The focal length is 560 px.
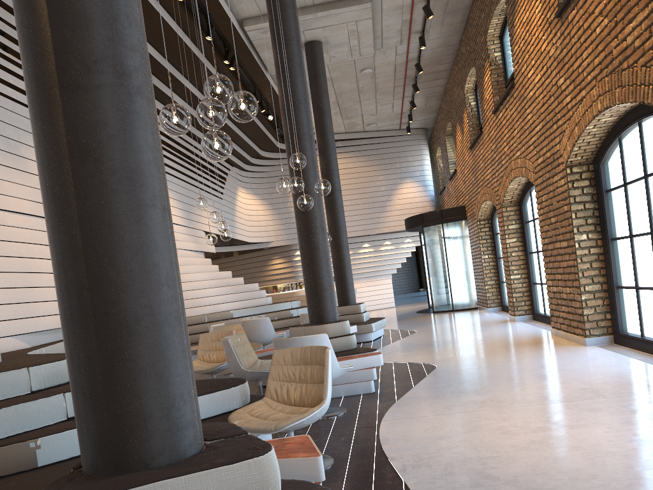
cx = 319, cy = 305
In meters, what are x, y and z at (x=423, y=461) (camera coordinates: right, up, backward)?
(0.65, -0.97, -3.51)

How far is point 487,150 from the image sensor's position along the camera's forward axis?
11.2m

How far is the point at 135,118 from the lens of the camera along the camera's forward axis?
1.67 meters

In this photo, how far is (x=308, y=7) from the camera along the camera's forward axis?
10037mm

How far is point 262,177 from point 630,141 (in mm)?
14310

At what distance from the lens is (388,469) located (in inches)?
137

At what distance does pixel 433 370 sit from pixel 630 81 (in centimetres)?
351

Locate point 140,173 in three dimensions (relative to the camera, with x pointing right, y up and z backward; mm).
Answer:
(-533, 392, -1670)

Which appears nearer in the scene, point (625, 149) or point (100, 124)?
point (100, 124)

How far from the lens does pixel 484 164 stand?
1165 cm

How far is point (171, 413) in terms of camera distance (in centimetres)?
168

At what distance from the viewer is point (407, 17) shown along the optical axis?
36.1 feet

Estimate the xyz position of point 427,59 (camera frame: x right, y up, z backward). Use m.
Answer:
(2.54, 5.83, -13.28)

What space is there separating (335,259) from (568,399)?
720cm

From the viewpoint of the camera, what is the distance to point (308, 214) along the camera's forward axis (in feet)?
22.6

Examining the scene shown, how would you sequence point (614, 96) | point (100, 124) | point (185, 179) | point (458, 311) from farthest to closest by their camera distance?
point (458, 311), point (185, 179), point (614, 96), point (100, 124)

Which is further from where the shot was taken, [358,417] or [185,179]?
[185,179]

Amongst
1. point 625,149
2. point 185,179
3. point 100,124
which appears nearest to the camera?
point 100,124

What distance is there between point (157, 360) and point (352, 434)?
293 cm

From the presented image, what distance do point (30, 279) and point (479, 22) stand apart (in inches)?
352

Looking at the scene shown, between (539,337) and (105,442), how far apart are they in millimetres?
7568

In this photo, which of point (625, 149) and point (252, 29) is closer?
point (625, 149)

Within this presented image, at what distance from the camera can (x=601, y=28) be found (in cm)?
536
